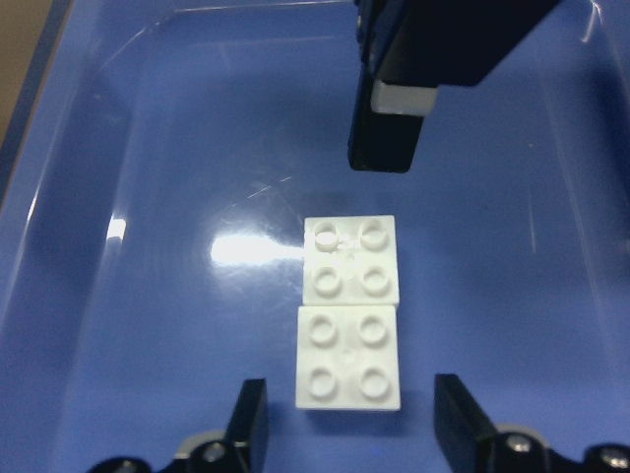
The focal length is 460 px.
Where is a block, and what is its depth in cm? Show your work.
Position in the image: (346, 370)
Edge pixels: (347, 306), (347, 408)
Size in pixels = 408 - 306 = 102 px
True size: about 3.1 cm
Depth = focal length * true size / size in pixels = 460 * 3.1 / 102 = 14.0 cm
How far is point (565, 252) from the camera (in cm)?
16.7
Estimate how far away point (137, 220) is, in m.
0.19
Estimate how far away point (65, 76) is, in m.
0.19
